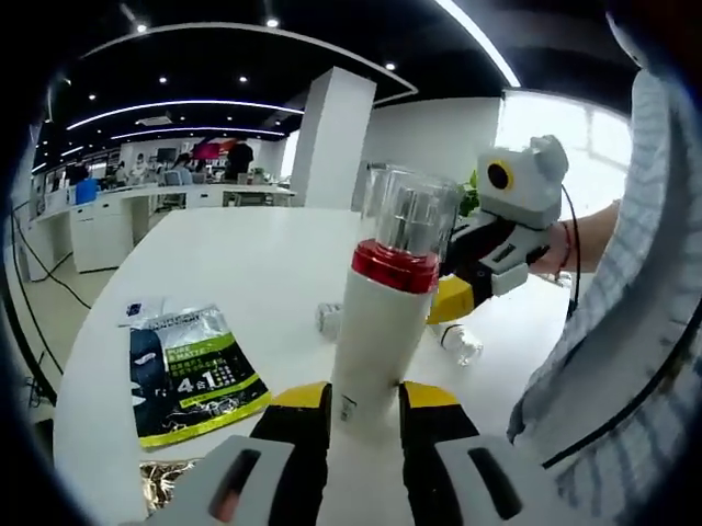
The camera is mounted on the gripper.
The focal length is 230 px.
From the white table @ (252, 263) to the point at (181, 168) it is 121.2 in.
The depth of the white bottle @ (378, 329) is 3.7 in.
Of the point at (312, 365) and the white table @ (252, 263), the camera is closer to the point at (312, 365).
